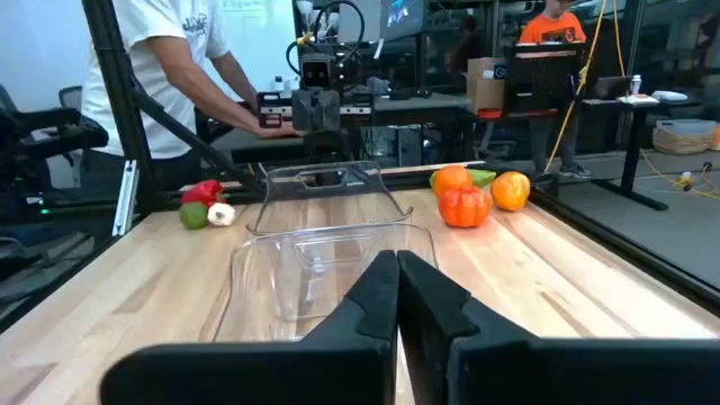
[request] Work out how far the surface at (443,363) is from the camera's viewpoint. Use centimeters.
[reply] 6.2cm
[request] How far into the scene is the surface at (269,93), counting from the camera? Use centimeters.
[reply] 56.7cm
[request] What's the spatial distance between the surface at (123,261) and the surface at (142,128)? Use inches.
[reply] 10.8in
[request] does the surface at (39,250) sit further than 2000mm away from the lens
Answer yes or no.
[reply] no
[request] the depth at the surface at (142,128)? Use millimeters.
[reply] 679mm
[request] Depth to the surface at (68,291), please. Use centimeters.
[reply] 46.0cm
